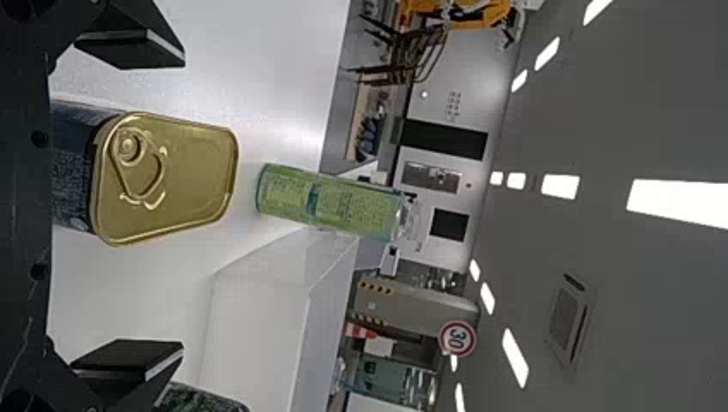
depth at the can: 0.2m
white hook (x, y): not in frame
distance between the spot at pixel x=709, y=114 and the spot at pixel x=248, y=248: 3.3m
